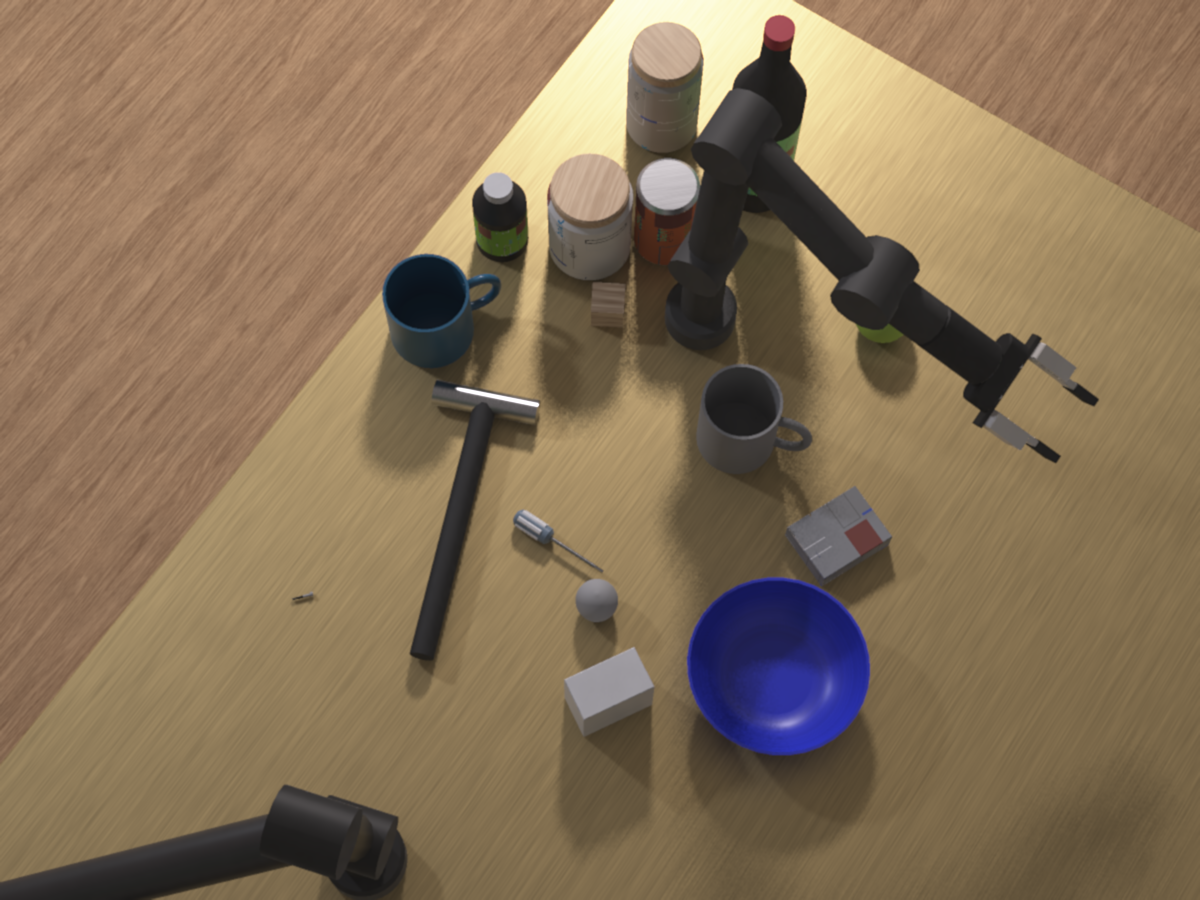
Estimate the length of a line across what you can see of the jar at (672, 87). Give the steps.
True size ≈ 7.7 cm
Opposite edges: (627, 85), (700, 89)
Size in pixels = √((700 − 627)² + (89 − 85)²) = 73 px
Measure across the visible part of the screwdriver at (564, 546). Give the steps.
True size ≈ 10.7 cm
Opposite edges: (515, 514), (602, 572)
Size in pixels = √((602 − 515)² + (572 − 514)²) = 105 px
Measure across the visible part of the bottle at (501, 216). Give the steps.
True size ≈ 5.5 cm
Opposite edges: (474, 218), (527, 215)
Size in pixels = √((527 − 474)² + (218 − 215)²) = 53 px
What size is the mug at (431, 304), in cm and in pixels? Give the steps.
True size ≈ 11.2 cm
Opposite edges: (402, 357), (454, 264)
Size in pixels = √((454 − 402)² + (357 − 264)²) = 107 px
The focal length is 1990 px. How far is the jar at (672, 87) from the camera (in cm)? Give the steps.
Distance = focal length × true size ÷ size in pixels = 1990 × 7.7 ÷ 73 = 209.9 cm
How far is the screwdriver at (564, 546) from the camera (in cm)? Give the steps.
Distance = focal length × true size ÷ size in pixels = 1990 × 10.7 ÷ 105 = 202.8 cm
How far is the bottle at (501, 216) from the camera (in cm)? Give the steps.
Distance = focal length × true size ÷ size in pixels = 1990 × 5.5 ÷ 53 = 206.5 cm
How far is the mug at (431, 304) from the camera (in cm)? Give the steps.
Distance = focal length × true size ÷ size in pixels = 1990 × 11.2 ÷ 107 = 208.3 cm
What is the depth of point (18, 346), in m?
2.810
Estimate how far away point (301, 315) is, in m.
2.831
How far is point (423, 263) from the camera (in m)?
2.057
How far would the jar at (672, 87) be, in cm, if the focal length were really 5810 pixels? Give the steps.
Distance = focal length × true size ÷ size in pixels = 5810 × 7.7 ÷ 73 = 612.8 cm
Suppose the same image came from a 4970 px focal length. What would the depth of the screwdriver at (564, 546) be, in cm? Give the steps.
Distance = focal length × true size ÷ size in pixels = 4970 × 10.7 ÷ 105 = 506.5 cm
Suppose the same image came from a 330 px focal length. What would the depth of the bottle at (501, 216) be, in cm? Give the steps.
Distance = focal length × true size ÷ size in pixels = 330 × 5.5 ÷ 53 = 34.2 cm
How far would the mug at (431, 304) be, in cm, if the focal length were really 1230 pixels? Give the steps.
Distance = focal length × true size ÷ size in pixels = 1230 × 11.2 ÷ 107 = 128.7 cm
